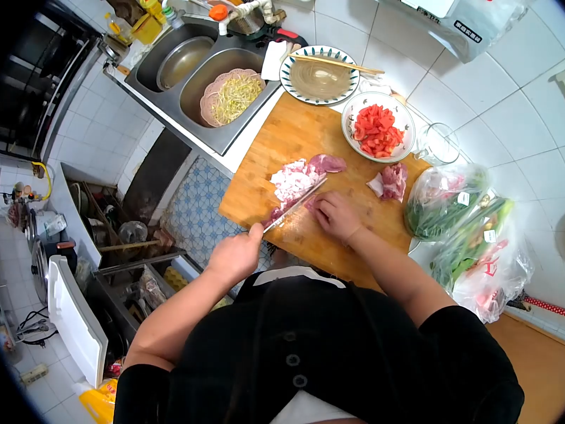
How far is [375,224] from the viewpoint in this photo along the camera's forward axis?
19.11 inches

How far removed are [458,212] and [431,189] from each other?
9.9 cm

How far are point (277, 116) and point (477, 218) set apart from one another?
2.014ft

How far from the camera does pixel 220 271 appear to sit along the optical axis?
1.108ft

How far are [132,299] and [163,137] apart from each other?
1069 mm

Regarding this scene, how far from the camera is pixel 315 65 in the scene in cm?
48.3

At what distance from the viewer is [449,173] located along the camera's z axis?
42.2 cm

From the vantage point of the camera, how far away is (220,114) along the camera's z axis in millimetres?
709

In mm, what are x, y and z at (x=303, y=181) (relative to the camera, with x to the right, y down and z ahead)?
(48, -70, 490)

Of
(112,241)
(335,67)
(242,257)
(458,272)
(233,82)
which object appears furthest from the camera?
(112,241)

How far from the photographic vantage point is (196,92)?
63.1 cm

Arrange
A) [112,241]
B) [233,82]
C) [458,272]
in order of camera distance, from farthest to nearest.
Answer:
[112,241] → [233,82] → [458,272]

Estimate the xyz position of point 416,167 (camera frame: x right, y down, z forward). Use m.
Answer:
(0.336, -0.115, 0.467)

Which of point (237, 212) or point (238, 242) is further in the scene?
point (237, 212)

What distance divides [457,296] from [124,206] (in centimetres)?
196.0

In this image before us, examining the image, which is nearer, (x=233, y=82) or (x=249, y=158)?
(x=249, y=158)

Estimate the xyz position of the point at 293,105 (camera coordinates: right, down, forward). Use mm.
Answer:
(24, -272, 512)

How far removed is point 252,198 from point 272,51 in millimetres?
449

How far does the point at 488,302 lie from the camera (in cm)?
37.4

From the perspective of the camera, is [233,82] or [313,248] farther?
[233,82]

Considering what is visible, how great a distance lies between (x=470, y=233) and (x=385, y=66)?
488 mm

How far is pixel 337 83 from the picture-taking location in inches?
18.83

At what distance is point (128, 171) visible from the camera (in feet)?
4.532
